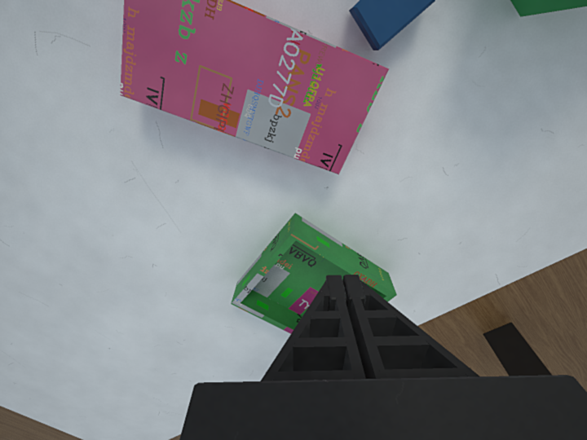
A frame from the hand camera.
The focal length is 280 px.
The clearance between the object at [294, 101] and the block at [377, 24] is 5 mm.
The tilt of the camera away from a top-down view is 31°.
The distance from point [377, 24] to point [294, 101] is 50 mm.
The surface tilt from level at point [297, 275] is 0°.
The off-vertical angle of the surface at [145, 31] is 90°.
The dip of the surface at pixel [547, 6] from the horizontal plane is 90°.
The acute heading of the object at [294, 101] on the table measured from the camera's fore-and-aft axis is 73°.
